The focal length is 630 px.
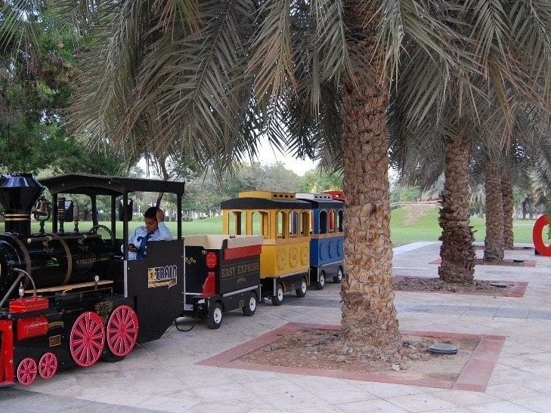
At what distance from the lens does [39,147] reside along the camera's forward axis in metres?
17.6

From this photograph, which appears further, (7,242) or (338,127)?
(338,127)

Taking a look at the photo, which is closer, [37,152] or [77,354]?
[77,354]

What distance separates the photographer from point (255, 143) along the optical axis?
887 centimetres

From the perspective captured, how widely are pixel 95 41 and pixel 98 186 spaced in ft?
6.77

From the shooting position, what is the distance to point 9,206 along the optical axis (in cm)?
672

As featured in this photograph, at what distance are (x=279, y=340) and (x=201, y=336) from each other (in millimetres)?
1176

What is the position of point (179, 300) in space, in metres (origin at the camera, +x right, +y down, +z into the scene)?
(-1.29, 1.25, 8.39)

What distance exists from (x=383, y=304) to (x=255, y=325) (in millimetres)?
2929

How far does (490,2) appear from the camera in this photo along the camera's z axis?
6.10 meters

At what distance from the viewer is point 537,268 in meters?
19.5

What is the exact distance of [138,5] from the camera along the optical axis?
6717 millimetres

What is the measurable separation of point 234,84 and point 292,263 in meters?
5.96

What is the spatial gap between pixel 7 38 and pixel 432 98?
497 inches

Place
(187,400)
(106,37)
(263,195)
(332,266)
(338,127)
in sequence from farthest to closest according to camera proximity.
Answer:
(332,266), (263,195), (338,127), (106,37), (187,400)

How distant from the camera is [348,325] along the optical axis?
771 centimetres

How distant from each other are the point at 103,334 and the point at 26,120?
12.0 meters

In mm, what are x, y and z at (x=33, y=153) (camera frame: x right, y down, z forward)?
(-6709, -1468, 17250)

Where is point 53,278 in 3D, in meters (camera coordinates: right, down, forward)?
(-2.45, 0.79, 6.85)

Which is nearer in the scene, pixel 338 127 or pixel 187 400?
pixel 187 400

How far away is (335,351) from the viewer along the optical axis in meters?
7.63

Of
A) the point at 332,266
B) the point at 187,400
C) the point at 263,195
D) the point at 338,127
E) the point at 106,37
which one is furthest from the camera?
the point at 332,266

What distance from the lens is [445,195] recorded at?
1428cm
